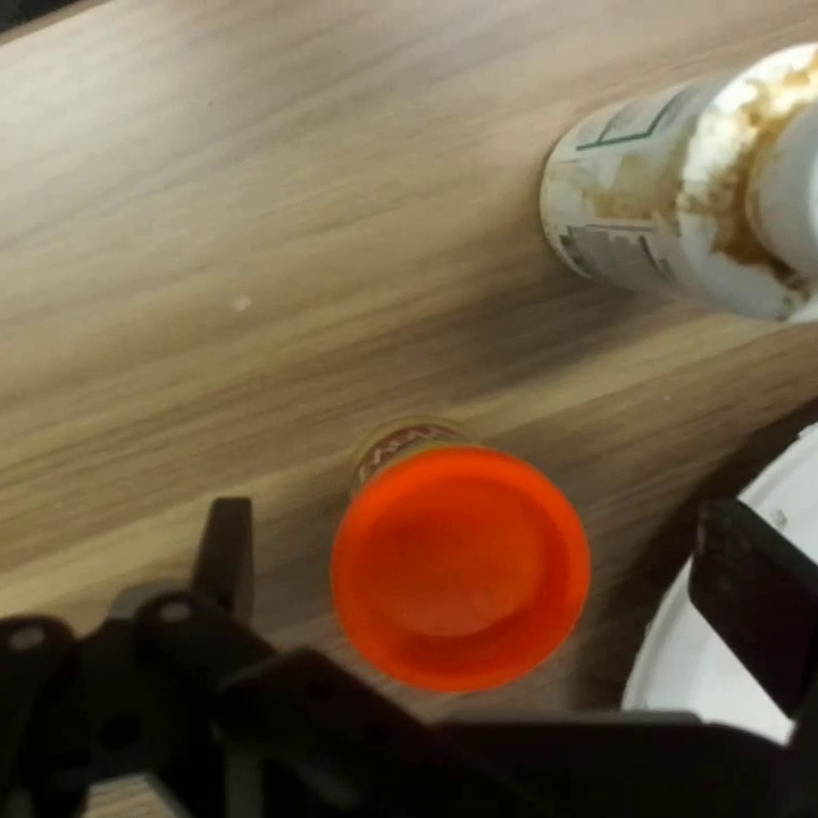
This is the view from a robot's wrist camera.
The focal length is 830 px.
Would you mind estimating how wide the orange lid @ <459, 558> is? 5.1cm
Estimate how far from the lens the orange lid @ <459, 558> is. 16.5cm
